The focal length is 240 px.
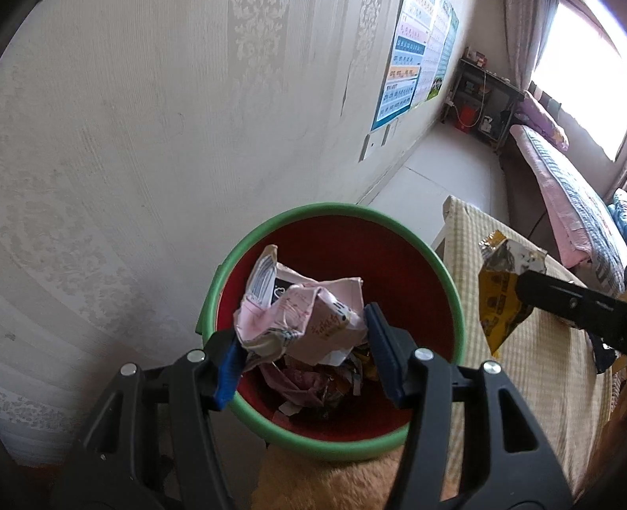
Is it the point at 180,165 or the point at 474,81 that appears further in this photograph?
the point at 474,81

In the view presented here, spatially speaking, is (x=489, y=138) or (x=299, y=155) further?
(x=489, y=138)

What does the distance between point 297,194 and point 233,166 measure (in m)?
0.198

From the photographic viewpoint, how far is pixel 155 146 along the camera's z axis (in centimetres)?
17.2

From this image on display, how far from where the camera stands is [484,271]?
0.115 meters

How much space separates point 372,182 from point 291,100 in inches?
27.29

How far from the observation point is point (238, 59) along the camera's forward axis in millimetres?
178

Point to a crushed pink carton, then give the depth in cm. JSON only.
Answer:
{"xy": [289, 311], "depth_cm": 9.6}

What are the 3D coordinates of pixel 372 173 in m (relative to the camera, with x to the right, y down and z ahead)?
(0.217, -0.298, 0.841)

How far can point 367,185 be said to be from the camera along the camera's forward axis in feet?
2.852

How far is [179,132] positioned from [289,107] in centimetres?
16.8

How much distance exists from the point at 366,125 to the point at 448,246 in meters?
0.402

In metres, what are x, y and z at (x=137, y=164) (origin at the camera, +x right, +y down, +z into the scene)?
(-0.159, -0.080, 0.165)

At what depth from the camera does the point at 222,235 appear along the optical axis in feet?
1.099

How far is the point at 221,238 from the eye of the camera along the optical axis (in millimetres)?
337

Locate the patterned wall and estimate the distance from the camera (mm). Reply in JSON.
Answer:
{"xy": [155, 156], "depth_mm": 177}

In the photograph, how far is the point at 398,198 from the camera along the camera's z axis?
1.068 m

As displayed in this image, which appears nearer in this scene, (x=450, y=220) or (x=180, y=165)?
(x=180, y=165)

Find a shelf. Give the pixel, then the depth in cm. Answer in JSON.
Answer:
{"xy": [483, 101], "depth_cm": 161.9}

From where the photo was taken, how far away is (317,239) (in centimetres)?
29.2

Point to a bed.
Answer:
[562,188]
